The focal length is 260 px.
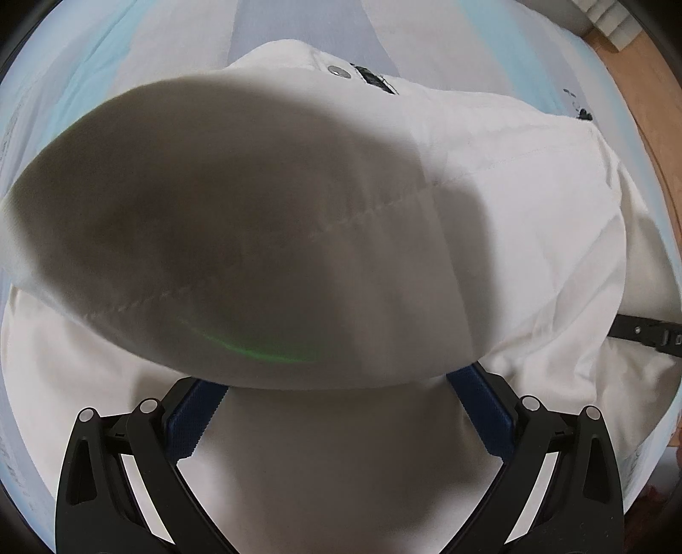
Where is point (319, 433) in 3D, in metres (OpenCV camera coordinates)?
(-0.009, 0.071, 0.109)

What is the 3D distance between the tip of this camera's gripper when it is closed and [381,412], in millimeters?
38

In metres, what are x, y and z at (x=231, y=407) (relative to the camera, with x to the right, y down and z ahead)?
(-0.052, 0.061, 0.109)

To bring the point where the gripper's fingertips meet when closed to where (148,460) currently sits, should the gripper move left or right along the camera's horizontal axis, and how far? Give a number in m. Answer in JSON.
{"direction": "left", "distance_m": 0.046}

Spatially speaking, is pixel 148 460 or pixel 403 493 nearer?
pixel 148 460

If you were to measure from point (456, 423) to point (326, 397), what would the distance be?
0.069 metres

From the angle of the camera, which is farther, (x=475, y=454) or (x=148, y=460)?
(x=475, y=454)

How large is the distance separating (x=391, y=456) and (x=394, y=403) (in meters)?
0.030

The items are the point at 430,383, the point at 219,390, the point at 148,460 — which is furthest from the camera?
the point at 430,383

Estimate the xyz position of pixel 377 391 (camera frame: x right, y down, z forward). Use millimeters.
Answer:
(17, 51, 114)

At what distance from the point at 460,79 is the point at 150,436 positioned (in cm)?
31.2

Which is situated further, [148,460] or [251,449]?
[251,449]

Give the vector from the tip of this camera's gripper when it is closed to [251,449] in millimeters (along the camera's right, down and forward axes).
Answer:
(-43, 48, -25)

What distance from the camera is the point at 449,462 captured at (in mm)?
106

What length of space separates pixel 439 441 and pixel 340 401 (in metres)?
0.057

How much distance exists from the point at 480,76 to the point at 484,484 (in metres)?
0.341

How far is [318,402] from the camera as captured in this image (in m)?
0.112

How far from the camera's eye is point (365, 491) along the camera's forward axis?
104 millimetres

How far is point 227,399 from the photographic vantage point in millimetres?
110

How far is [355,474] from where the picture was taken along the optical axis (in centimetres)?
10.6

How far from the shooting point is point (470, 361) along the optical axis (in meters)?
0.093

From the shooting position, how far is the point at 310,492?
4.03 inches

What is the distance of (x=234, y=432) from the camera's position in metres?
0.107

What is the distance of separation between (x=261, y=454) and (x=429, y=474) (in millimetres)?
87

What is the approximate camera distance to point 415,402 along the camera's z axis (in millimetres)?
114

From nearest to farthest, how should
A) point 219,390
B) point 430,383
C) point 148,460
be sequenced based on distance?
point 148,460
point 219,390
point 430,383
